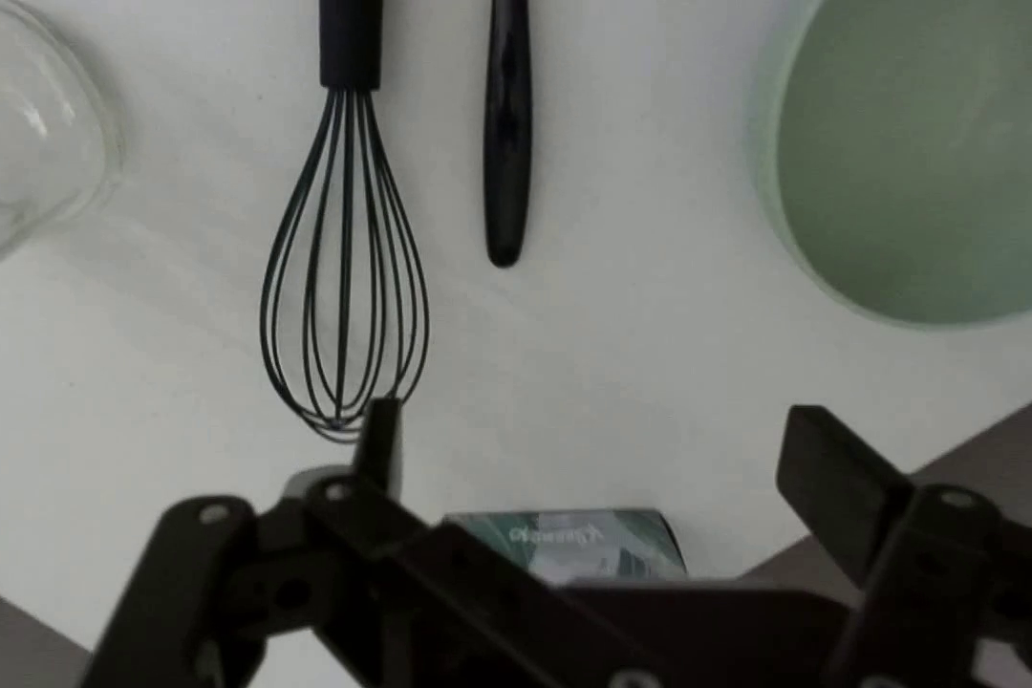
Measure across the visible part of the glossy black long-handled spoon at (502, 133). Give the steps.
Real size ≈ 1.8 cm
Endpoints: (484, 133), (531, 133)
Apparent size = 531 - 484 = 47 px
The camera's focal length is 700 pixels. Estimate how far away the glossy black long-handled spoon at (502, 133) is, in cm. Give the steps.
Distance from the camera = focal length · real size / apparent size = 700 · 1.8 / 47 = 26.8 cm
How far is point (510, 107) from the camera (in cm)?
25.9
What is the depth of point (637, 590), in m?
0.097
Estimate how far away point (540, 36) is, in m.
0.261
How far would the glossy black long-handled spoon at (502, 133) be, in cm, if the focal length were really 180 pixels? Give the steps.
Distance from the camera = focal length · real size / apparent size = 180 · 1.8 / 47 = 6.9 cm
